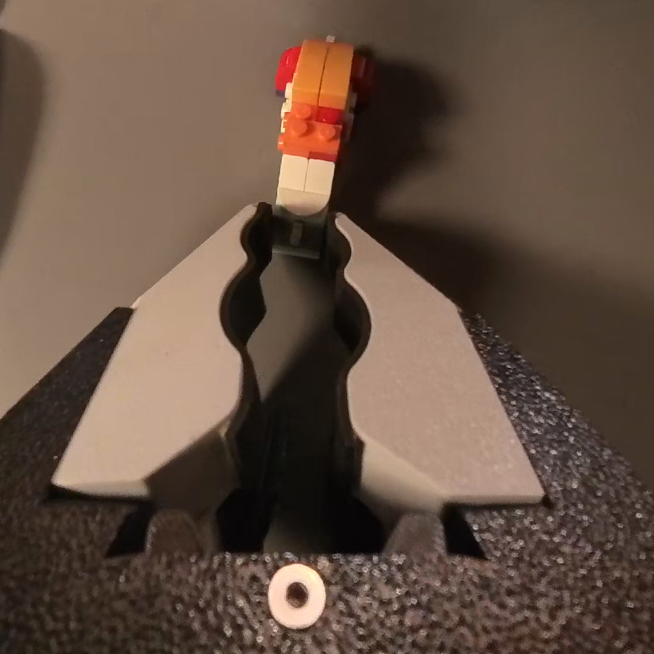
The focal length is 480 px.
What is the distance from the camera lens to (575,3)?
181 mm

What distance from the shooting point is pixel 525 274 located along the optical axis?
15.8 centimetres

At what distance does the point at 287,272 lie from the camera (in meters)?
0.15

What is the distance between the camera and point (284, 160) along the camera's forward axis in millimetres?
132

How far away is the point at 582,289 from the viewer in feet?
0.52

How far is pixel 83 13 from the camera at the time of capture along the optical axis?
0.16 metres

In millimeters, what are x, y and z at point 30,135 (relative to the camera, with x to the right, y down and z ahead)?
(-100, -66, 146)

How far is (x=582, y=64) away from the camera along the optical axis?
17.6 centimetres

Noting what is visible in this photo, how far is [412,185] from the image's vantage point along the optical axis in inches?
6.26

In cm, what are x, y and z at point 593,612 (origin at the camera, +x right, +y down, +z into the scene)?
(2.8, 3.0, 5.9)

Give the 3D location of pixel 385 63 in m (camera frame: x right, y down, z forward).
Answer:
(0.021, -0.100, 0.167)

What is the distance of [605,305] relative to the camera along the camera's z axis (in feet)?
0.52
